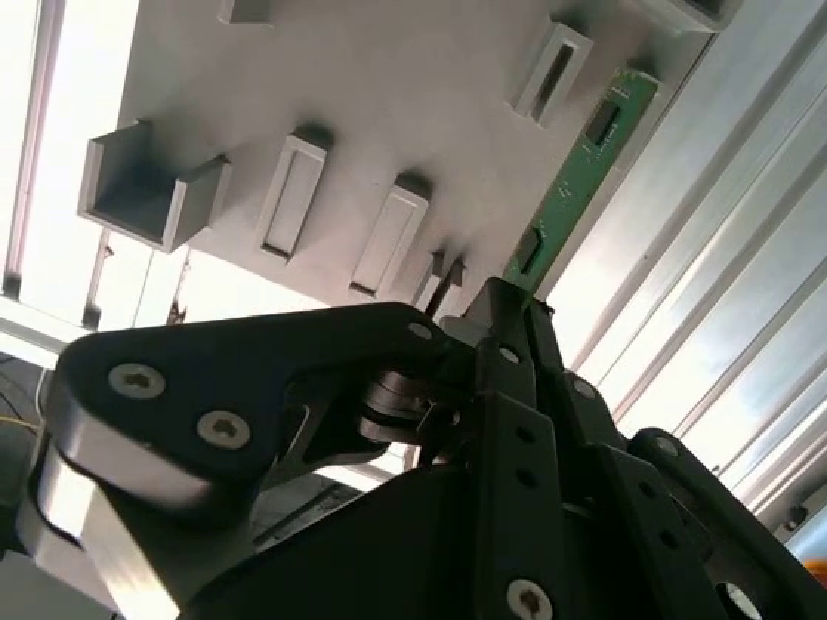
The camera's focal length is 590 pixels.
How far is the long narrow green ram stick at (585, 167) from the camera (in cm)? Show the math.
True span ≈ 6.6 cm
Endpoints: (517, 284), (642, 72)
Span in pixels = √((642 - 517)² + (284 - 72)²) = 246 px
Distance = focal length × true span / span in pixels = 590 × 6.6 / 246 = 15.8 cm
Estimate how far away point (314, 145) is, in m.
0.244
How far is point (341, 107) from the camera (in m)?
0.246
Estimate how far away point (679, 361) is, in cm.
31.5
